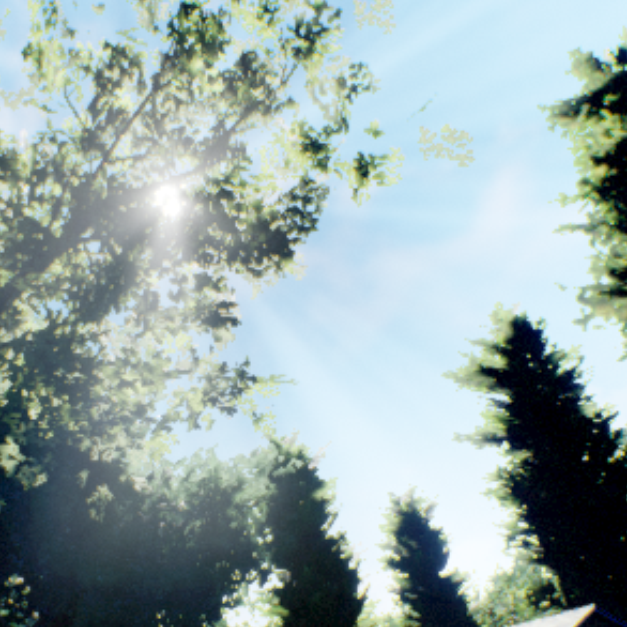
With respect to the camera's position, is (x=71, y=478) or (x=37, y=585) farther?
(x=37, y=585)

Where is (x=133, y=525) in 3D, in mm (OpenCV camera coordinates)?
(-10414, 12353, 37258)

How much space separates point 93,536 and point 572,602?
2474cm

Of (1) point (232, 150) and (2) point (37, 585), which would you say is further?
(2) point (37, 585)

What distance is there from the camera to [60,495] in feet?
98.3

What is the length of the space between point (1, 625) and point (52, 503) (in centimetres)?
1036

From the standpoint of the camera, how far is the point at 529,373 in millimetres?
42651

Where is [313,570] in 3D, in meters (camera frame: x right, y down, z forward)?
(-0.02, 14.98, 38.11)

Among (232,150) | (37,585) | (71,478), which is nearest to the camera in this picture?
(232,150)

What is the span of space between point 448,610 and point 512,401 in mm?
13089

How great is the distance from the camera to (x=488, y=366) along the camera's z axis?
4273 cm

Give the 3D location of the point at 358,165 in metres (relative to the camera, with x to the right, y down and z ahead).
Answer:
(0.52, -1.85, 9.67)

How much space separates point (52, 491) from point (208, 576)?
12185mm

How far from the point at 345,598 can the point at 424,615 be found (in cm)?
761

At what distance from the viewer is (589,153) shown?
15696 mm

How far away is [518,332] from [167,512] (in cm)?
2334

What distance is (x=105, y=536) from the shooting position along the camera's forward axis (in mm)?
29446

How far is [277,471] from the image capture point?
36.0m

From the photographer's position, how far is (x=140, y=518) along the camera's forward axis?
120ft

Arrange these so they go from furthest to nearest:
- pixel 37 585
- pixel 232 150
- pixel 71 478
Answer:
pixel 37 585, pixel 71 478, pixel 232 150

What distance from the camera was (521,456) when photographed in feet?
139

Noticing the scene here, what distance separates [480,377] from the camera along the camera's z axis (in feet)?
142

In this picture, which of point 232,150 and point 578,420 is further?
point 578,420
